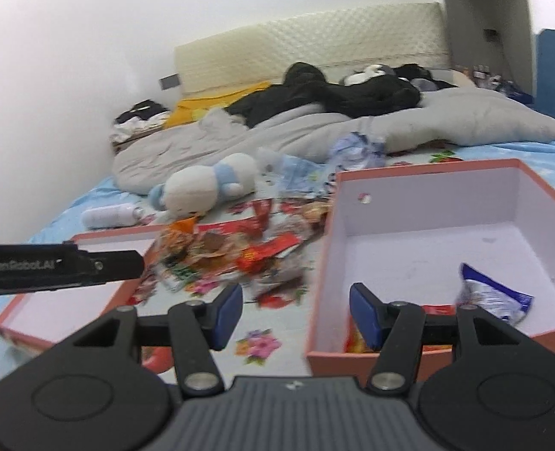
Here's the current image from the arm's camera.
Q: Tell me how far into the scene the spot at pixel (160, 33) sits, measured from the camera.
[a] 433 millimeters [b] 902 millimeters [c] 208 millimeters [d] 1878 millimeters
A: [d]
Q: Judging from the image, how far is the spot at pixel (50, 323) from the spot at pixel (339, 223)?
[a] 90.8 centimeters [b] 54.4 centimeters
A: [b]
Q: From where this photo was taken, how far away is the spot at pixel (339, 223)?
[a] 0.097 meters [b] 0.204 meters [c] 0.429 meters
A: [c]
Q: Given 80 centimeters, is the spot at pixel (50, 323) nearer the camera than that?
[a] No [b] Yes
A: [b]
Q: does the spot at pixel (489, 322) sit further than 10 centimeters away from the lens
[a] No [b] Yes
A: [a]
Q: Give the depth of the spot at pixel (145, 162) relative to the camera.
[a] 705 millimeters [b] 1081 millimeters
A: [b]
